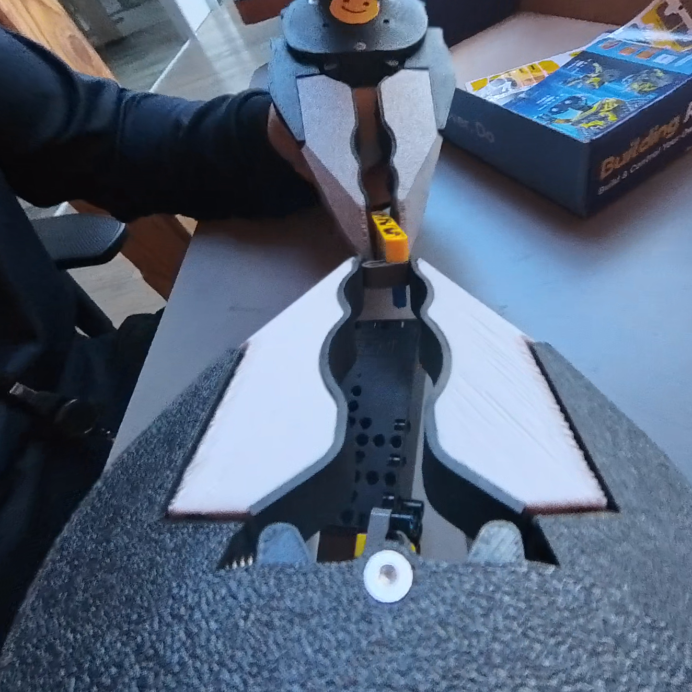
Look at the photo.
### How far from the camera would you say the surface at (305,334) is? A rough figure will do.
4 in

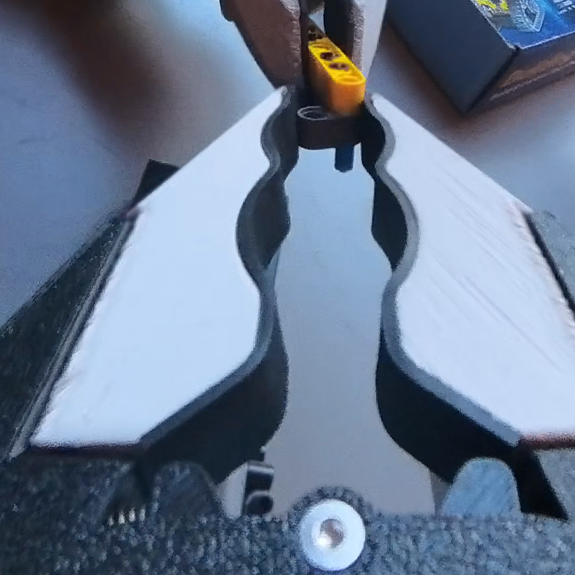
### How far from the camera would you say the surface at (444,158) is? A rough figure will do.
4 in

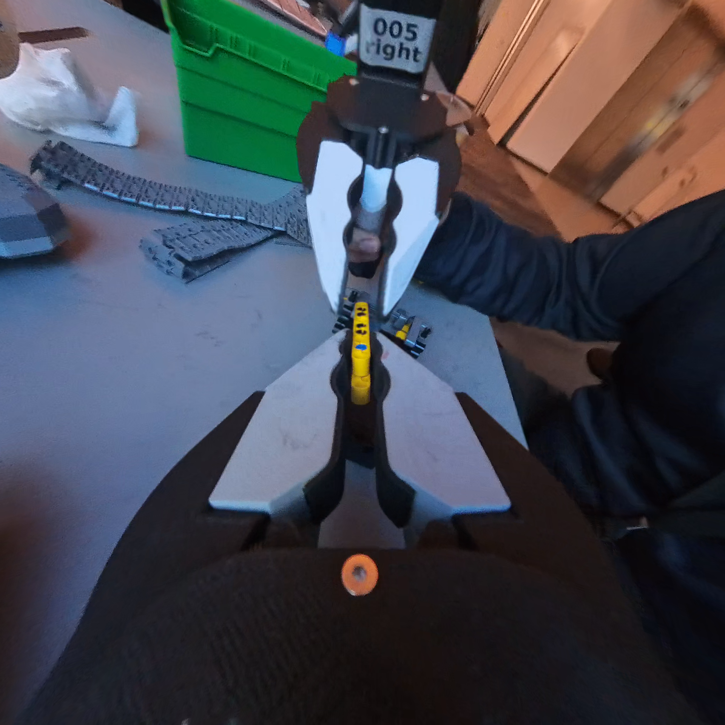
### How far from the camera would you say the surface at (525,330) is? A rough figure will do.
73 in

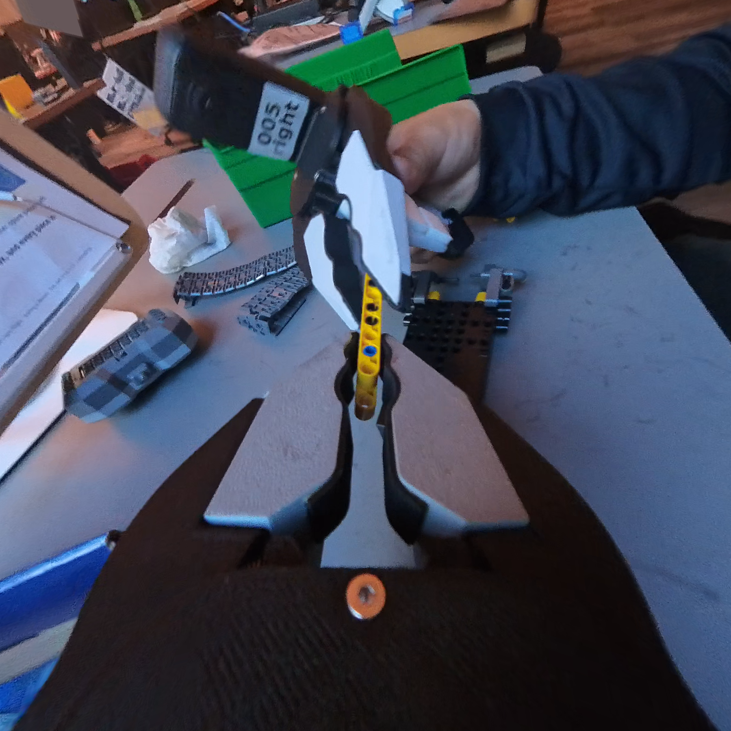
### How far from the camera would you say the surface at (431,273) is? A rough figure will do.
10 in

